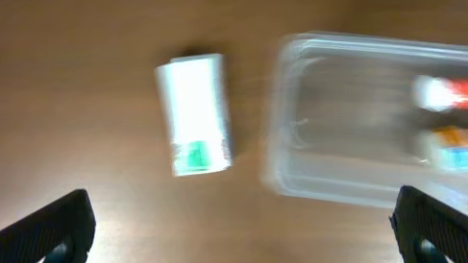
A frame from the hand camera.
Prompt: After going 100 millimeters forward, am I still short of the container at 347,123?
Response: Yes

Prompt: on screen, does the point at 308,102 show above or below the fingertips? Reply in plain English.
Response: The point at 308,102 appears above the fingertips in the image.

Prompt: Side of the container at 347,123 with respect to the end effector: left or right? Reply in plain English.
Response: From what I can see, right.

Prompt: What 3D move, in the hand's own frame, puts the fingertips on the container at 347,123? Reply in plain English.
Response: It's 111 millimeters to the right, 109 millimeters down and 228 millimeters forward.

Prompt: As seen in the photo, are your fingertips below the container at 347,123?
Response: Yes.

